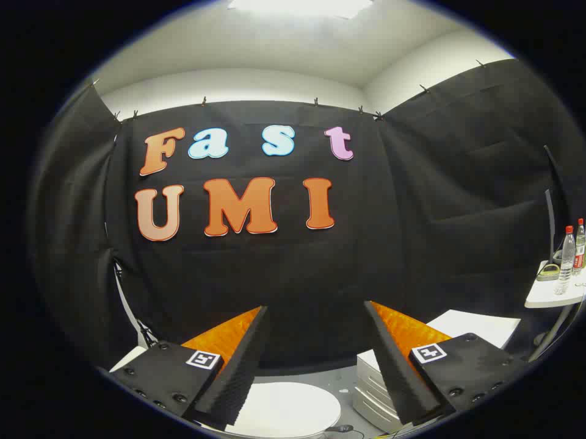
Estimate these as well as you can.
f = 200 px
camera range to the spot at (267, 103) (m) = 1.212
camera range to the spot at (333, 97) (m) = 1.975
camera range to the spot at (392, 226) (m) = 1.139
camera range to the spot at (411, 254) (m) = 1.059
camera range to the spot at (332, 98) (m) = 1.968
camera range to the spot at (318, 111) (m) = 1.272
